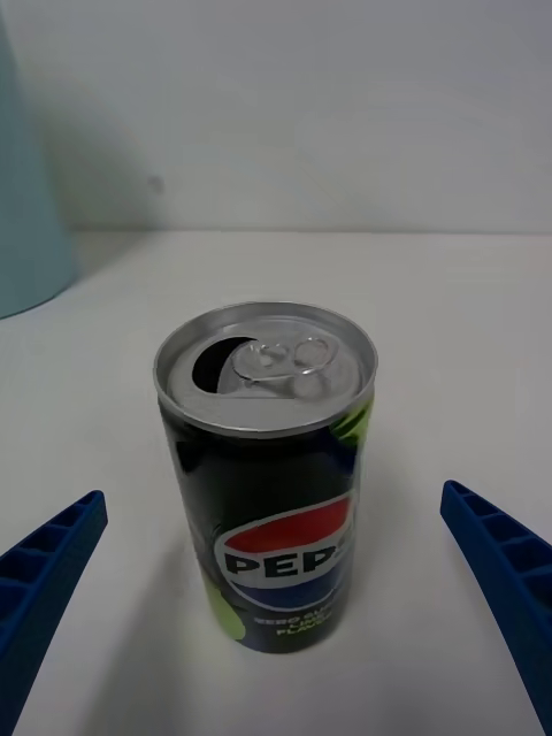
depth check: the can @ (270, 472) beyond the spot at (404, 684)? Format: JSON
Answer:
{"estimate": false}
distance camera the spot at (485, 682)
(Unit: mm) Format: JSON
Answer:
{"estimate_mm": 138}
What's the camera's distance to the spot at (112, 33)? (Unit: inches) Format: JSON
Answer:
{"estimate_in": 15.6}
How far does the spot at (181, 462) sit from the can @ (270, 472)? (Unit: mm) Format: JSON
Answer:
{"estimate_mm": 24}
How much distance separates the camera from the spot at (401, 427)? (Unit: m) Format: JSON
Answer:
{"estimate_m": 0.232}
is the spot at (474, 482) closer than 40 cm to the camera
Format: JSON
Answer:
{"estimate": true}
